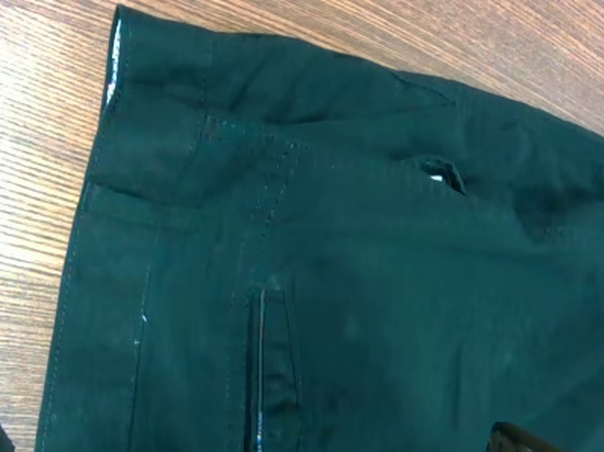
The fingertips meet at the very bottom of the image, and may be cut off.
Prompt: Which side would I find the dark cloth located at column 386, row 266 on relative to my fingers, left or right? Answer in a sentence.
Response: To grasp the dark cloth, the jaws have to slide right.

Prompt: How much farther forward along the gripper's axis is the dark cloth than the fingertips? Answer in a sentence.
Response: Only counting the approach direction, the dark cloth is forward of the fingertip plane by 0.155 m.

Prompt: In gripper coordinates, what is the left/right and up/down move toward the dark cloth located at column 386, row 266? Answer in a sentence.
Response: To center the dark cloth located at column 386, row 266 on the tool axis, the gripper moves 0.069 m right and 0.034 m down.

